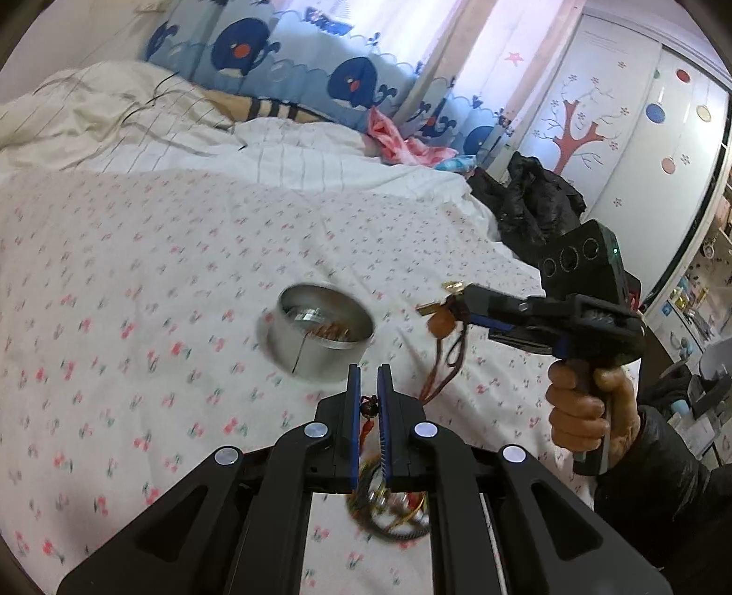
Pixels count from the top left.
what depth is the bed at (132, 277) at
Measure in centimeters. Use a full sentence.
From the viewpoint of this photo, the bed at (132, 277) is 22.8 cm away.

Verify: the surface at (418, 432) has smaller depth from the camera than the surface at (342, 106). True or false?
true

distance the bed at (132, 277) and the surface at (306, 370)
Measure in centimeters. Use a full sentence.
The 3D distance between the bed at (132, 277) and the surface at (306, 370) comes to 21.0 cm.

